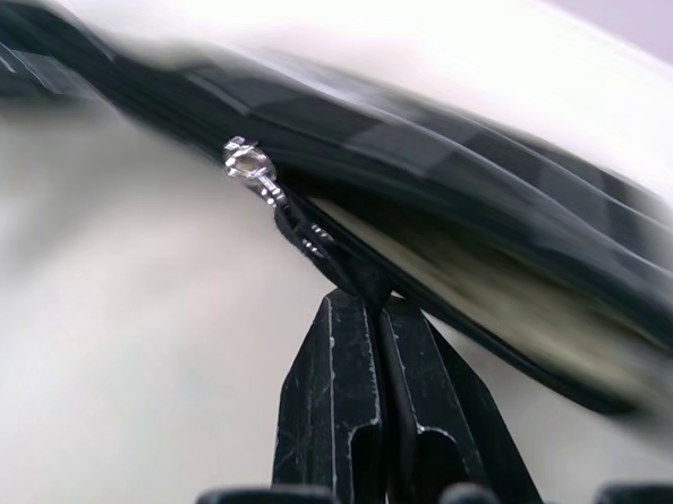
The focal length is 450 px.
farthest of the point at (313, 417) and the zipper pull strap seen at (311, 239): the zipper pull strap seen at (311, 239)
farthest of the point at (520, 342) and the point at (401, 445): the point at (520, 342)
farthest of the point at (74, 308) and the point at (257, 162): the point at (74, 308)
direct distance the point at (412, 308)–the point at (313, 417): 0.03 m
